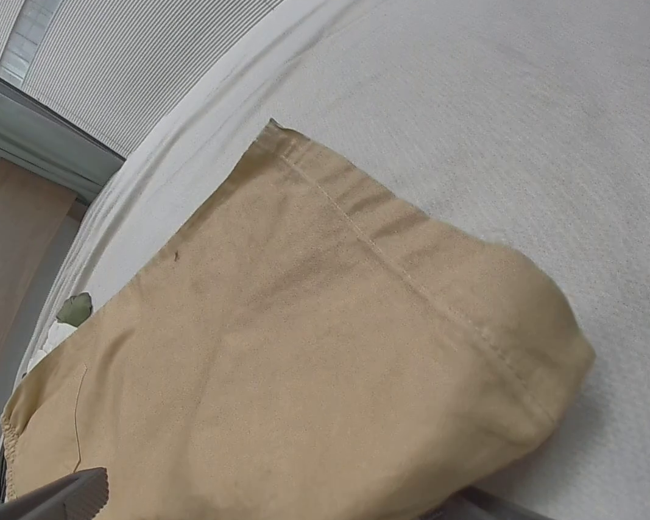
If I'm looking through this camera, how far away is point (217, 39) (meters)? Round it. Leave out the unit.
0.92
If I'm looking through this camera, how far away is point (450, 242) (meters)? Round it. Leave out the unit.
0.10
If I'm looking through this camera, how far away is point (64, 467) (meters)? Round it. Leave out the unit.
0.14
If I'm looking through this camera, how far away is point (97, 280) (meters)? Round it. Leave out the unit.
0.44
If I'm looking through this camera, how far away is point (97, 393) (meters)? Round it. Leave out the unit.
0.19
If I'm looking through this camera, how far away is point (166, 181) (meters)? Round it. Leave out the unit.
0.42
